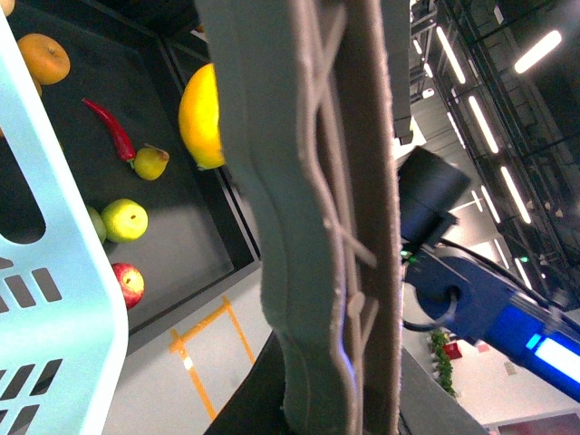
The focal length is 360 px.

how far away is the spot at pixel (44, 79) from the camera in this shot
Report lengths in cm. 62cm
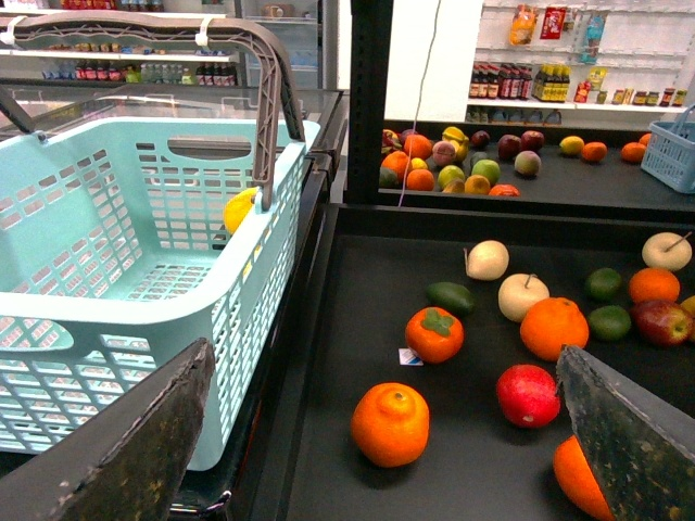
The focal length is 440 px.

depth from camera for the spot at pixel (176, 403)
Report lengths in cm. 8cm
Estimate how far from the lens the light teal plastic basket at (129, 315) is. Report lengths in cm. 20cm
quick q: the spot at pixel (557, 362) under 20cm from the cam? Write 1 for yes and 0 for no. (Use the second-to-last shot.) 0
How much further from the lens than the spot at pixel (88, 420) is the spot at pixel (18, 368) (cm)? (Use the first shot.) 4cm
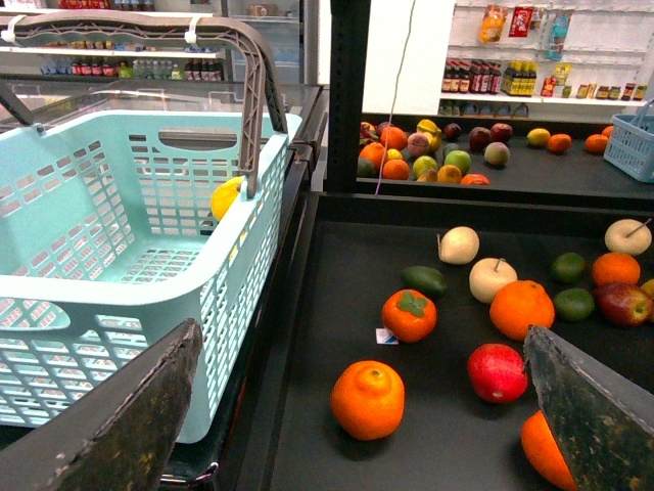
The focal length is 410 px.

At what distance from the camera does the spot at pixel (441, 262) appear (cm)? 86cm
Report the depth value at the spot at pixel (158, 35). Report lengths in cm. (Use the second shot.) 30cm
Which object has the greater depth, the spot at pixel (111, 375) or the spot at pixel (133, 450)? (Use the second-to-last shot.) The spot at pixel (111, 375)
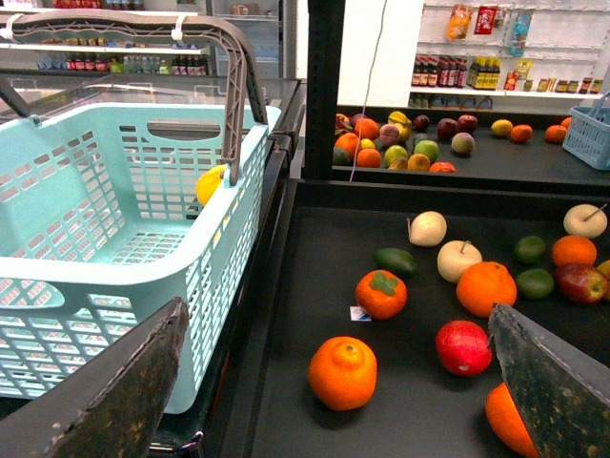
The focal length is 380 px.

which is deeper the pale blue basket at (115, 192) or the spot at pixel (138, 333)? The pale blue basket at (115, 192)
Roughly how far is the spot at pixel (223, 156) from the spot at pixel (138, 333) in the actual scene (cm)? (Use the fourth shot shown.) 23cm
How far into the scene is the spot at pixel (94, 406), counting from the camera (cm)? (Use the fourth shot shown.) 6cm
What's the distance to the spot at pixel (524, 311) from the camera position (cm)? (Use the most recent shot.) 69cm
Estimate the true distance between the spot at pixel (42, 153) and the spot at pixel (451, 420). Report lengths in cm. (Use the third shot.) 58cm
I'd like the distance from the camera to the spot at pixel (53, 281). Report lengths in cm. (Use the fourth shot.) 20cm
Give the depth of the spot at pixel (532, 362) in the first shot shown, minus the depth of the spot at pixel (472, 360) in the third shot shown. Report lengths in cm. -27cm
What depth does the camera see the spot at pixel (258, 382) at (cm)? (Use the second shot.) 43cm
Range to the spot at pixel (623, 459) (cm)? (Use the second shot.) 8cm
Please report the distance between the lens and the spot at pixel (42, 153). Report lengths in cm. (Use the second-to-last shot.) 43cm
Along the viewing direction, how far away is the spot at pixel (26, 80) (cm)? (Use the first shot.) 19cm
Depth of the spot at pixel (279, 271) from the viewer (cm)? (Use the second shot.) 46cm
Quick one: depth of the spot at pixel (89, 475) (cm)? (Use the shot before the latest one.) 6cm
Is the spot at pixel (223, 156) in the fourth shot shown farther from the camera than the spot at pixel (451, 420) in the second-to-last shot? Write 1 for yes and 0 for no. 0
